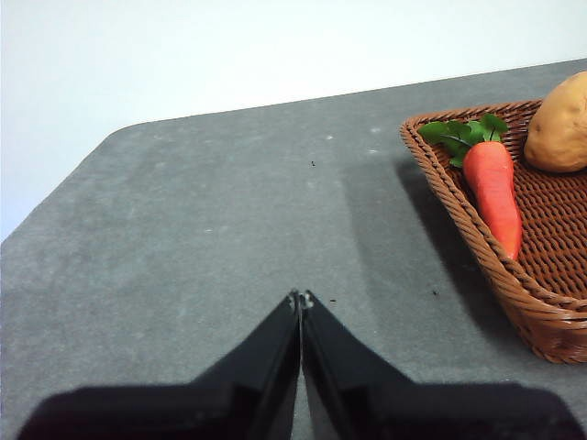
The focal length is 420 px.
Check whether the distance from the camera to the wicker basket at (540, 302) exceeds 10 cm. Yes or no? yes
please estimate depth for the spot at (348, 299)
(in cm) 30.5 cm
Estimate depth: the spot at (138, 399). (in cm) 5.5 cm
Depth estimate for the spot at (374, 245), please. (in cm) 35.4 cm
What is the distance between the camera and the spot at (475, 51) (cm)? 73.6 cm
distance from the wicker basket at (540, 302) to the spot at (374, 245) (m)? 0.170 m
